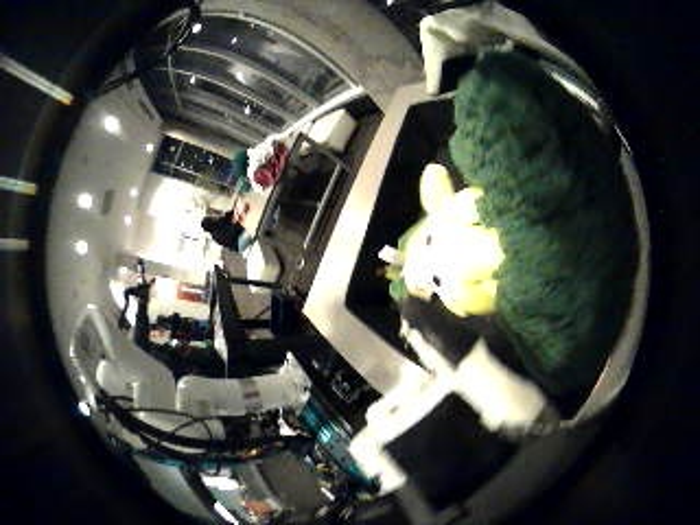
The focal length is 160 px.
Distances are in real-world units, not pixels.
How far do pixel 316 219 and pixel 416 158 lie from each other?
1.320m

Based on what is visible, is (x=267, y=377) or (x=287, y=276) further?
(x=287, y=276)

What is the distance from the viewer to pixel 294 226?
6.904ft

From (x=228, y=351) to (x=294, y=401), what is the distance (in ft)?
1.003

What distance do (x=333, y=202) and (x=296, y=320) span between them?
1.211 meters

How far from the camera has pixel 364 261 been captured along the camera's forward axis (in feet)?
0.833

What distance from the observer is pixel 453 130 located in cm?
24.2

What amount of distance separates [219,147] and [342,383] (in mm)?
6654

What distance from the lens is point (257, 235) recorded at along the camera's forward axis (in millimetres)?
1200

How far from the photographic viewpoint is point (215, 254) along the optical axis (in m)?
5.560

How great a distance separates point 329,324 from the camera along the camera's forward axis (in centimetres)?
45.0

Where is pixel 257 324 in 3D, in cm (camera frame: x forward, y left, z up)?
(125.0, 77.7, -56.6)

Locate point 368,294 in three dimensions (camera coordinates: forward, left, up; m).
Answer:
(0.283, -0.037, -0.061)

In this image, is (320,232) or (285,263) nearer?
(320,232)

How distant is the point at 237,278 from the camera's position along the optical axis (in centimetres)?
111.1

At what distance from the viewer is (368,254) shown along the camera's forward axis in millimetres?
257

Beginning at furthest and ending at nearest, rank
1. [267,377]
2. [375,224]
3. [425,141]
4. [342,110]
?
[342,110] → [267,377] → [425,141] → [375,224]

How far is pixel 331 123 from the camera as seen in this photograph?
1.525m

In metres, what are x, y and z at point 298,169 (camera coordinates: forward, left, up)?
(2.103, 0.691, 1.267)

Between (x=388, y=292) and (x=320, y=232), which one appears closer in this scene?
(x=388, y=292)

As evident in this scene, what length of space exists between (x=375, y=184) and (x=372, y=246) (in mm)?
264

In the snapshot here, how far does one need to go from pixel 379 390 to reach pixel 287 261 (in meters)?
1.970

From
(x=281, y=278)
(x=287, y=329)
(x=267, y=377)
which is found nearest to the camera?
(x=267, y=377)
